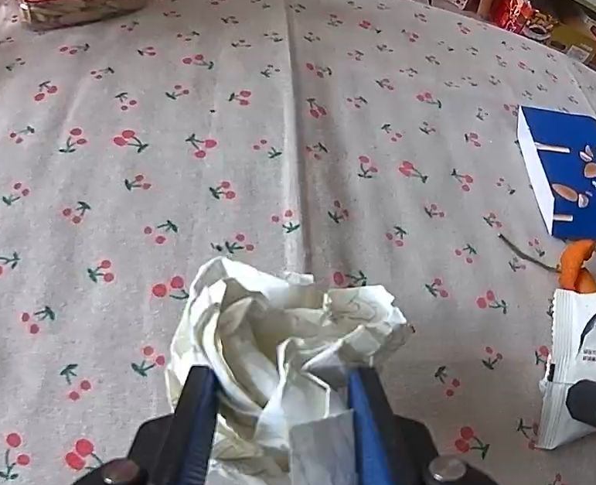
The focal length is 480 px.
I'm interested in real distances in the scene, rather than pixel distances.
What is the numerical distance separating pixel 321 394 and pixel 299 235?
11.4 cm

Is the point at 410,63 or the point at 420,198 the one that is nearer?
the point at 420,198

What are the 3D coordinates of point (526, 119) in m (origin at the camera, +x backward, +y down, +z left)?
(-0.300, -0.087, -0.160)

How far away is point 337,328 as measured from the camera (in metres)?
0.129

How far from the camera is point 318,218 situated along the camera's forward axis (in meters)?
0.224

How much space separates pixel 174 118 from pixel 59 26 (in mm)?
122

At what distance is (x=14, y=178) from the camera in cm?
19.6

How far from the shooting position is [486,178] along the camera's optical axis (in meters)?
0.280

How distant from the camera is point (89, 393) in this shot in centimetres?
15.5

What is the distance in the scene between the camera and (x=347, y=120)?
0.902ft

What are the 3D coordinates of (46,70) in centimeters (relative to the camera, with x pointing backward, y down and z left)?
(-23.8, -10.3, 14.6)

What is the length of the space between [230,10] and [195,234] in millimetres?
191

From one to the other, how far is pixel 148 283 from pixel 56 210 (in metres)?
0.057

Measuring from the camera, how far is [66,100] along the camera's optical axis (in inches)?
8.98

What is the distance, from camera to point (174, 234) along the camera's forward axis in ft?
0.657

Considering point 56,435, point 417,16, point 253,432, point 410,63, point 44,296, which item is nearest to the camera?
point 253,432

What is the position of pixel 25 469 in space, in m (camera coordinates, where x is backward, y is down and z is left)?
(-0.133, 0.079, 0.095)

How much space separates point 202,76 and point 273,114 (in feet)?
0.161

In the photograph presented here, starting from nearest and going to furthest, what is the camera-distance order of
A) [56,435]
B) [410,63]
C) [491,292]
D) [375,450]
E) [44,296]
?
[375,450]
[56,435]
[44,296]
[491,292]
[410,63]

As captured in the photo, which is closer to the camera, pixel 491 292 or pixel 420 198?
pixel 491 292

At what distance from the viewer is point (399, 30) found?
13.85 inches

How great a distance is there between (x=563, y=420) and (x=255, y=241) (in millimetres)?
167

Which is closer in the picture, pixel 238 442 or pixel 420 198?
pixel 238 442
